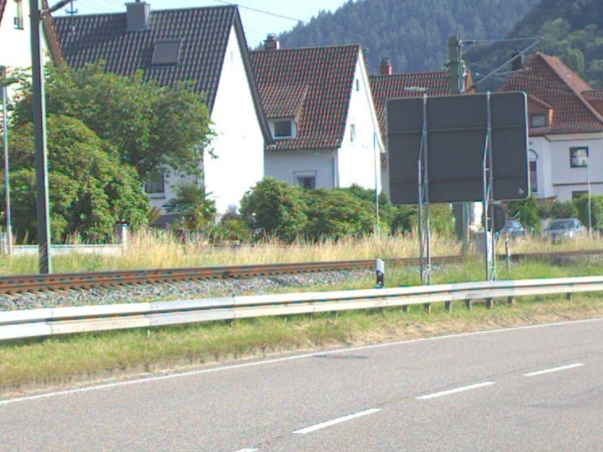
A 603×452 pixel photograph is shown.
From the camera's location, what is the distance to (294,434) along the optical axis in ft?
77.9

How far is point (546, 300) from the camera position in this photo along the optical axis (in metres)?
56.6

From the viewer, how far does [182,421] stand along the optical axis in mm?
25201

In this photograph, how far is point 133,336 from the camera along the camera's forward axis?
35.0m

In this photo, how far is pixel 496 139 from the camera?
58.3 m

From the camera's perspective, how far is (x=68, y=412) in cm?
2613

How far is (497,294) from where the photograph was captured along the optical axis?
53.6 m

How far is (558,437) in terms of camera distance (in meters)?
23.9

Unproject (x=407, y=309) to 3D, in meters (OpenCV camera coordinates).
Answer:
(1.81, 1.43, 48.17)

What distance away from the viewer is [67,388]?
3011 centimetres

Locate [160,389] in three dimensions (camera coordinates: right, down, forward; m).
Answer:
(-1.54, 1.77, 30.82)

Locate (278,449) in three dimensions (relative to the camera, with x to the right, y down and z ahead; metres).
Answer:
(-0.19, 1.75, 22.23)
